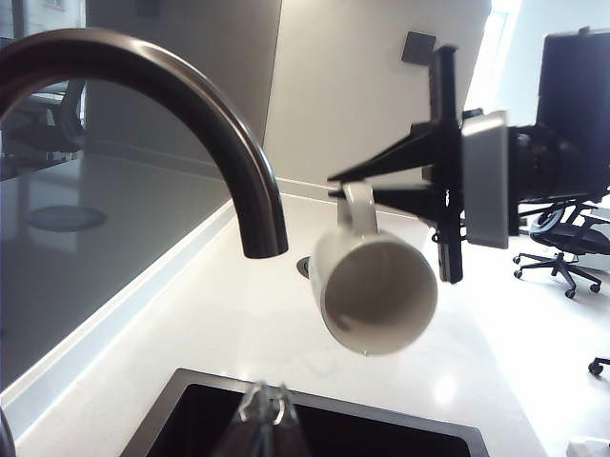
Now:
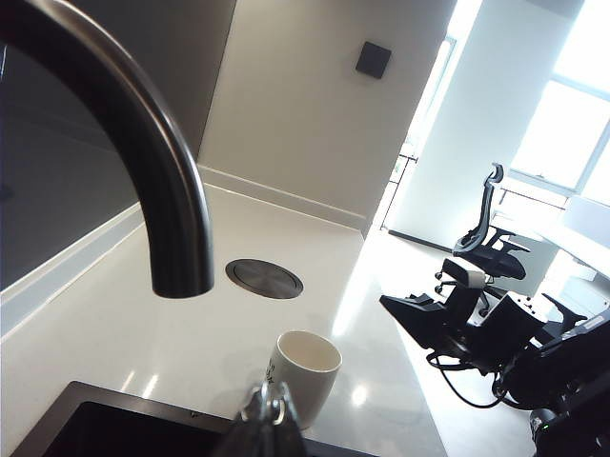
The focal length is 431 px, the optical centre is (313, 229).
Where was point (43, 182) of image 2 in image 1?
[136, 202]
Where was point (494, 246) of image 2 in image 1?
[574, 222]
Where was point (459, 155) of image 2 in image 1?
hidden
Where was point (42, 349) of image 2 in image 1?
[150, 345]
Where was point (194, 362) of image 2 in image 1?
[279, 348]
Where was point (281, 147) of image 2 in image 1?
[337, 147]
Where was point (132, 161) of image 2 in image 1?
[218, 157]
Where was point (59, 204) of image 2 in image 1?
[150, 220]
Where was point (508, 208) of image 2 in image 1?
hidden
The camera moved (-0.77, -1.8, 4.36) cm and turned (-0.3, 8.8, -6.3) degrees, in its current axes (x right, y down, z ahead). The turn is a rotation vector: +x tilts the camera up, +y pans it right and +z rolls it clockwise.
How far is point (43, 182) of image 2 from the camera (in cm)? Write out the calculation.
Match in image 1: (136, 202)
Lens distortion: small
Corrected for the turn = (136, 202) rotated by (0.3, -8.8, 6.3) degrees = (57, 173)
Disparity in x = 57 - 43 = 14 px
Pixels from centre = 57 - 313 = -256 px
Depth = (focal length * move right - pixels from centre * move ahead) / disparity = (431 * (-0.77) - (-256) * 4.36) / 14 = (-331.87 - (-1116.16)) / 14 = 784.29 / 14 = 56.0 cm
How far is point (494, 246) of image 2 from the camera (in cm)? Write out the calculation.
Match in image 1: (574, 222)
Lens distortion: small
Corrected for the turn = (574, 222) rotated by (0.3, -8.8, 6.3) degrees = (490, 243)
Disparity in x = 490 - 494 = -4 px, too small to triangulate
Estimated depth: about 323.1 cm
